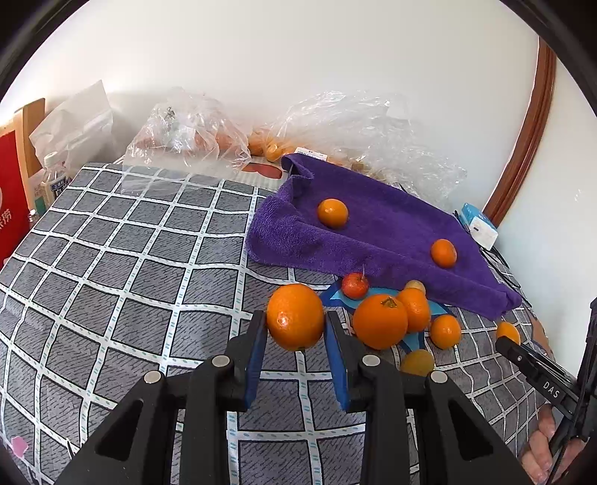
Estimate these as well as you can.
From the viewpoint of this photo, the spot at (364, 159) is 0.415 metres away.
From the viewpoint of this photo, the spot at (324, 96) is 0.343 metres away.
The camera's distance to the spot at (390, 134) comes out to 0.406 metres.
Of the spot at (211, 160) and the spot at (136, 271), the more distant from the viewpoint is the spot at (211, 160).
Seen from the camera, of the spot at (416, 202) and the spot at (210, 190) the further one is the spot at (416, 202).
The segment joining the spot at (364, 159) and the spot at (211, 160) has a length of 0.301 metres.
